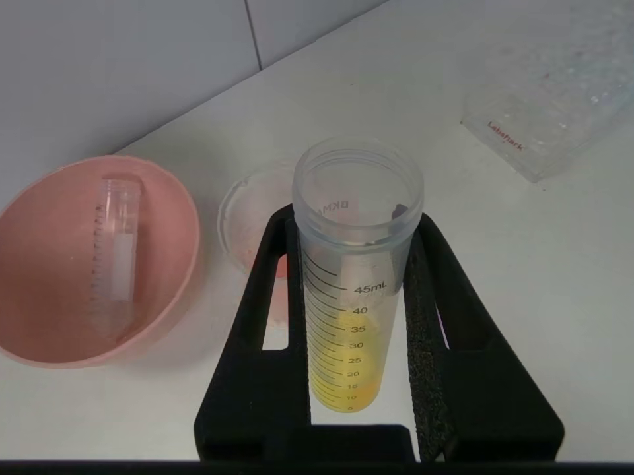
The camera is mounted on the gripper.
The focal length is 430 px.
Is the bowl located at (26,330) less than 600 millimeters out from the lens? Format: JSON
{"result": true}

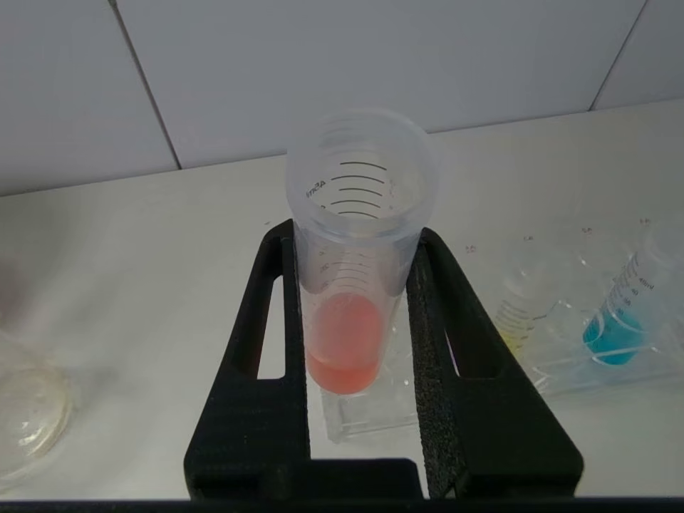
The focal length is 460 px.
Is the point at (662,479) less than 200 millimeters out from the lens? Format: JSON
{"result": false}

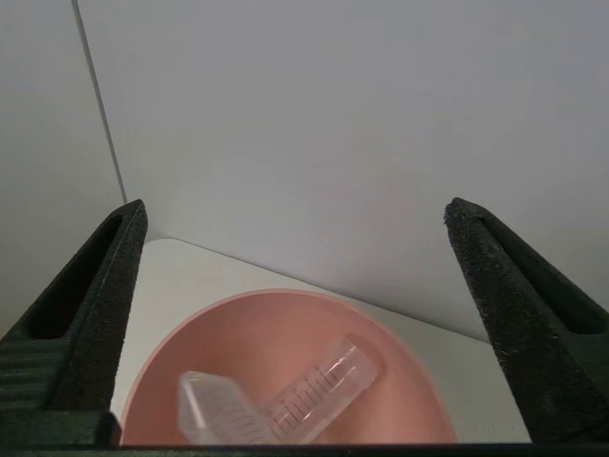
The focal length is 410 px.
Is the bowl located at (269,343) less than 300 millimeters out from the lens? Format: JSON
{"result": true}

